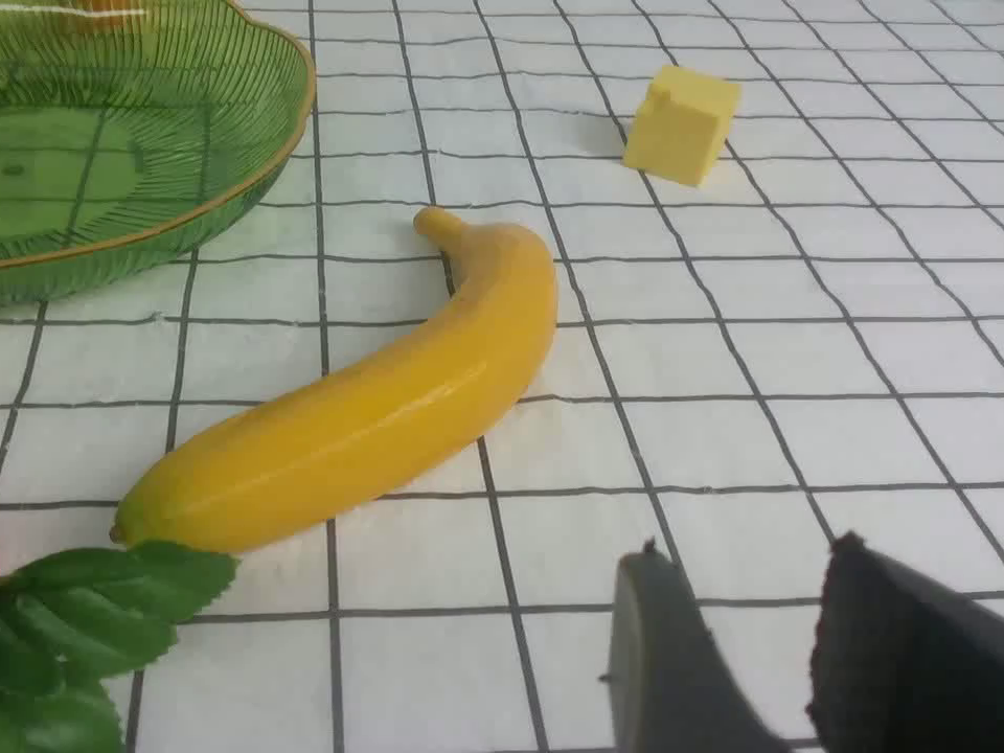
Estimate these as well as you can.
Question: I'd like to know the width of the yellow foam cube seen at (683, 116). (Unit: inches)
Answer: Approximately 1.5 inches.

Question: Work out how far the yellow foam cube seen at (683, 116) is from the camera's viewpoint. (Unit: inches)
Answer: I'd estimate 15.7 inches.

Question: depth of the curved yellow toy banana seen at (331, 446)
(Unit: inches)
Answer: Somewhere near 9.9 inches.

